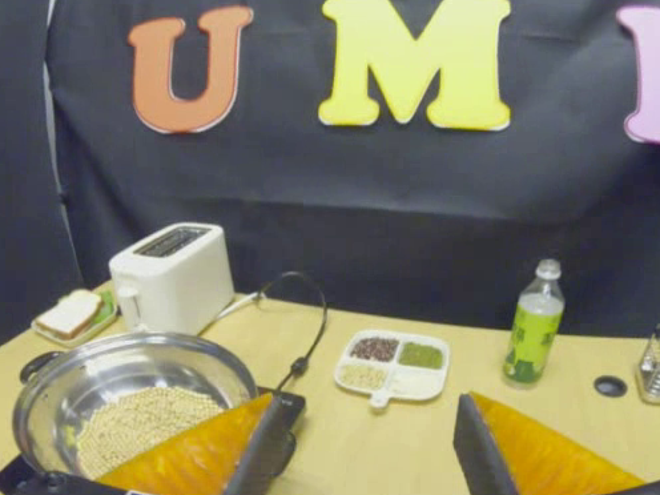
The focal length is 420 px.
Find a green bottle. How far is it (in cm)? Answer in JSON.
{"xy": [542, 298], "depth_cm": 49.8}
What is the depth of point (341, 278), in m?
0.854
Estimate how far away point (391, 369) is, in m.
0.564
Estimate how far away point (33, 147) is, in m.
0.737
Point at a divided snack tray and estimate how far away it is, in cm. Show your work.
Location: (394, 365)
Edges: (337, 362), (445, 380)
Size in pixels = sqrt((445 - 337)^2 + (380 - 362)^2) = 109 px
Physical size: about 15.3 cm
Distance = focal length * physical size / size in pixels = 420 * 15.3 / 109 = 59.0 cm
